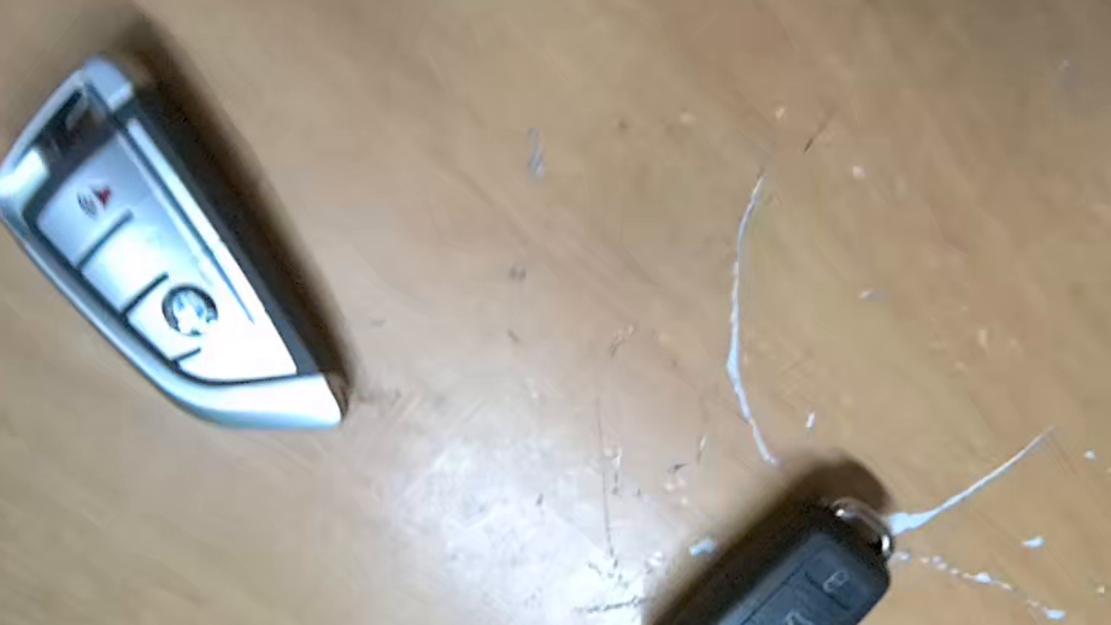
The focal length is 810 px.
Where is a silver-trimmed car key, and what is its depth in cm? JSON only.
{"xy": [115, 202], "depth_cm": 15.7}
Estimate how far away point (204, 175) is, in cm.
16.0
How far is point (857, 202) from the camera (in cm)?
17.6
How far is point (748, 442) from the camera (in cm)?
19.9
